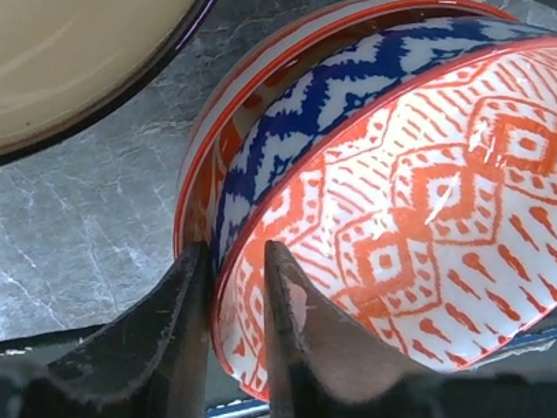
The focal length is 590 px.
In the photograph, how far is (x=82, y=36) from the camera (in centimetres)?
11.3

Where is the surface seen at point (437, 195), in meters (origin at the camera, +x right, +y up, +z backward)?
(0.049, 0.004, -0.187)

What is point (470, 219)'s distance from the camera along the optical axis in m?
0.187

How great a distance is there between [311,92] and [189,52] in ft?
0.240

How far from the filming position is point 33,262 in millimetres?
199

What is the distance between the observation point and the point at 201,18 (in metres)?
0.106

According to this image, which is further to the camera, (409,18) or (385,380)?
(409,18)

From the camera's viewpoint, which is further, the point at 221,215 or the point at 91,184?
the point at 91,184

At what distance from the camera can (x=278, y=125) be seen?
0.390 feet

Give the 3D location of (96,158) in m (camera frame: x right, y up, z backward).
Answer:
(-0.059, 0.016, -0.186)

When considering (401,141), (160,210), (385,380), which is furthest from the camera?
(160,210)

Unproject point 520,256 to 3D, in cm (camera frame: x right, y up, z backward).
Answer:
(7.2, -1.4, -18.1)

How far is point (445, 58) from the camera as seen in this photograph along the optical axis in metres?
0.109

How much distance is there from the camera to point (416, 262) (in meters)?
0.190

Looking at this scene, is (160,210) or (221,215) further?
(160,210)

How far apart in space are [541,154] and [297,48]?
0.084 metres

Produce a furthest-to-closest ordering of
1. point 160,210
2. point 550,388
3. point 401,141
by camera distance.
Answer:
point 160,210, point 401,141, point 550,388

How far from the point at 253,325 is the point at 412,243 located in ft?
0.208

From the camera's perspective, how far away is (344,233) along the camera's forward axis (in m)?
0.188

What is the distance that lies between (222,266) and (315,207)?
2.57 inches

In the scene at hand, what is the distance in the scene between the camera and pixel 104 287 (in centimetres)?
21.7

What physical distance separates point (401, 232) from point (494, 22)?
83mm

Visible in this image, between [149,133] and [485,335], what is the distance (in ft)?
0.399
